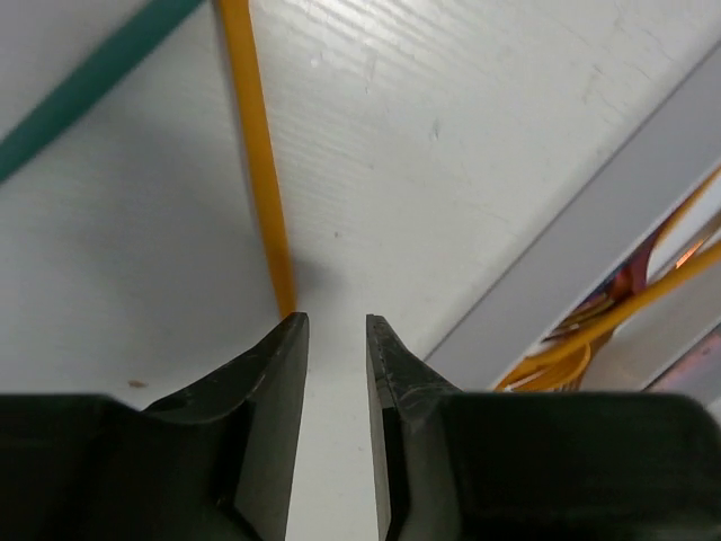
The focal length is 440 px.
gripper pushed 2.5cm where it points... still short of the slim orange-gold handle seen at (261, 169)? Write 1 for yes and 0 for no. 1
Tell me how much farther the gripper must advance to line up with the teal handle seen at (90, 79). around 3.5cm
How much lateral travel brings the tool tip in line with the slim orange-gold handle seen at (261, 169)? left by 2.4cm
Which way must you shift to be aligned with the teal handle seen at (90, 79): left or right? left
